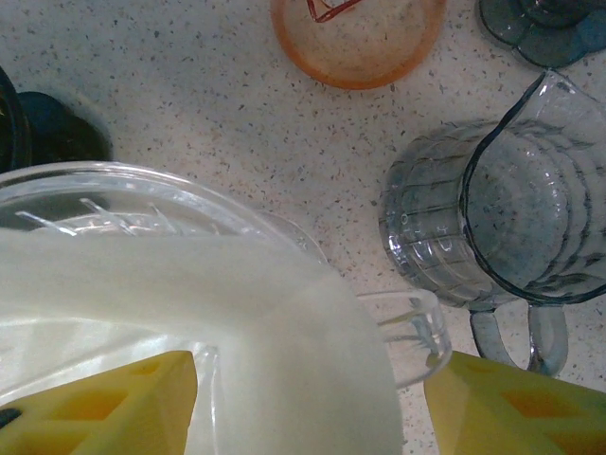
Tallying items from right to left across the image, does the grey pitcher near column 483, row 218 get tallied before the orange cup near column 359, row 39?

Yes.

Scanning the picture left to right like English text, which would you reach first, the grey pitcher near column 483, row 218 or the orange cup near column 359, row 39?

The orange cup.

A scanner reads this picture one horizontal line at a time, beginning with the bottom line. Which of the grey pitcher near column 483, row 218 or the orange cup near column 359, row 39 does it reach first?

The grey pitcher.

